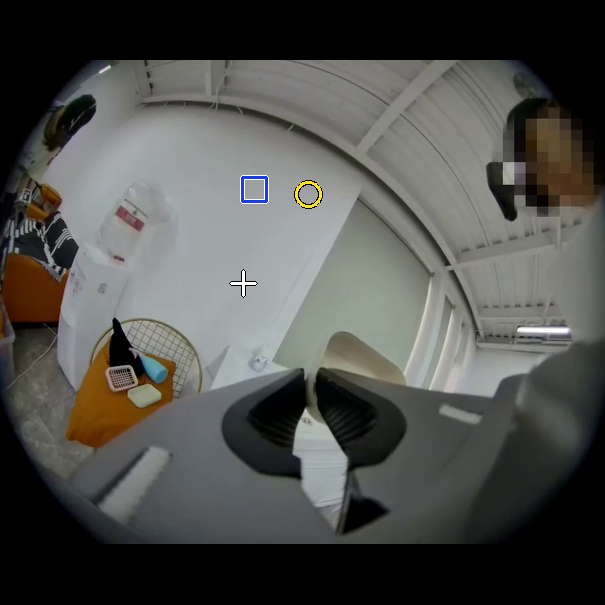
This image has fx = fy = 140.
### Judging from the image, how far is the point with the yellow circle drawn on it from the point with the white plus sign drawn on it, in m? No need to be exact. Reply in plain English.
About 0.79 m apart.

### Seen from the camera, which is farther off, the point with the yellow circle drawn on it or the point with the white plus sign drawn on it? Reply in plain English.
The point with the yellow circle drawn on it is the more distant one.

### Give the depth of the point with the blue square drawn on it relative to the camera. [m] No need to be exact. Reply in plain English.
Maybe 0.78 m.

